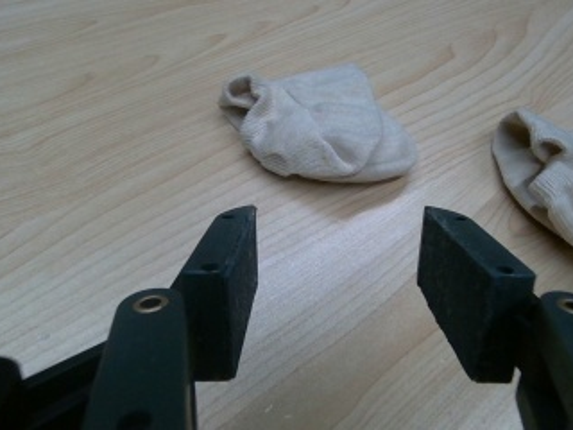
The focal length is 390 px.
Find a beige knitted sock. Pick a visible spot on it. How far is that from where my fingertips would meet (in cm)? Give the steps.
Where the fingertips would meet: at (338, 237), depth ≈ 11.2 cm
Beige knitted sock: at (319, 135), depth ≈ 17.8 cm
Ahead = object depth − fingertip depth = 17.8 − 11.2 = 6.6 cm
Right of the fingertips ≈ -0.2 cm
Down from the fingertips ≈ -4.3 cm
Straight-line distance = √(ahead² + right² + down²) = √(6.6² + (-0.2)² + (-4.3)²) = 7.9 cm
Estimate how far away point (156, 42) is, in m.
0.26
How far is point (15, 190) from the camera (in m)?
0.18
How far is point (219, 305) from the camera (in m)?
0.07
